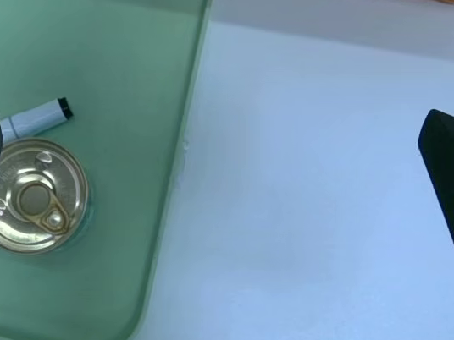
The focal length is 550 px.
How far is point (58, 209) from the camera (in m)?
0.307
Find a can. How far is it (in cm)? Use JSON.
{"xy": [38, 198], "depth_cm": 31.0}
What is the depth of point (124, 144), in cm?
34.9
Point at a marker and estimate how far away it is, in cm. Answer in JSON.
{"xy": [41, 117], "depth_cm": 34.1}
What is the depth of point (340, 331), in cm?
31.7
